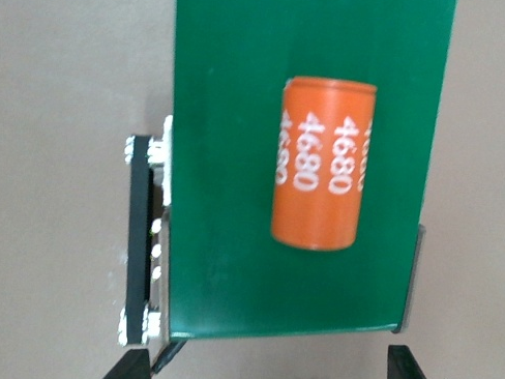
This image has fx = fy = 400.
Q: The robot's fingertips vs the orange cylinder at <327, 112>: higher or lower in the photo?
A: Lower.
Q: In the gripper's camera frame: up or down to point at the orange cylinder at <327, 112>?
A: Up.
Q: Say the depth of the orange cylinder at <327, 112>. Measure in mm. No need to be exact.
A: About 188 millimeters.
